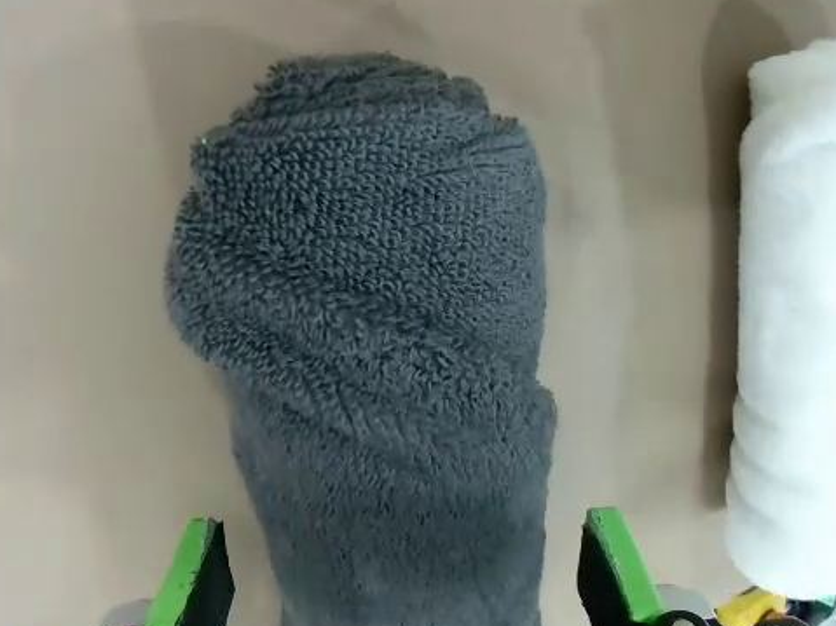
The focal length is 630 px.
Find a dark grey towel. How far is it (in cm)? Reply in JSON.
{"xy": [372, 398], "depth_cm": 10.6}
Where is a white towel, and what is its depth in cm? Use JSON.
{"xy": [833, 311], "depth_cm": 16.6}
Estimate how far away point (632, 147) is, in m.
0.188
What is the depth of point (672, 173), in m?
0.196
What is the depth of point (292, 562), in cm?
13.0
